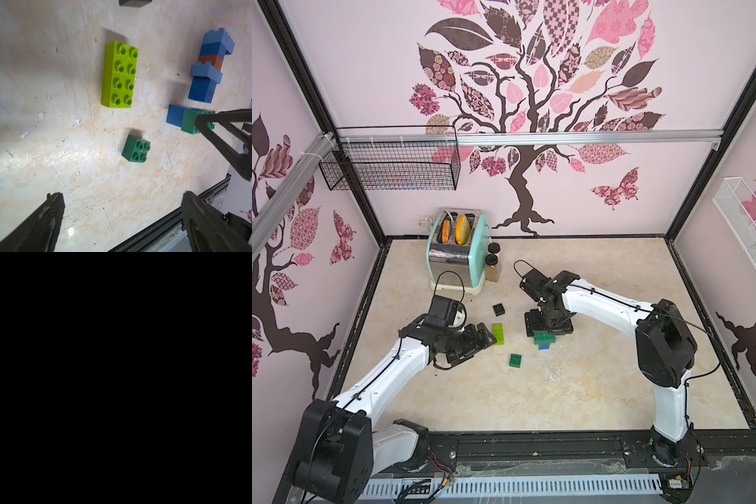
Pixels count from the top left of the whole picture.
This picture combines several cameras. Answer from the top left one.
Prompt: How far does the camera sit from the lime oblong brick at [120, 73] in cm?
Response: 14.7 centimetres

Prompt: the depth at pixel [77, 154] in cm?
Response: 16.2 centimetres

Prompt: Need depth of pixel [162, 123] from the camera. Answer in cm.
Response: 25.0 centimetres

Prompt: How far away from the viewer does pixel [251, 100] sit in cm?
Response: 63.4 centimetres

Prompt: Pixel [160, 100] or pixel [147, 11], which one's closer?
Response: Pixel [147, 11]

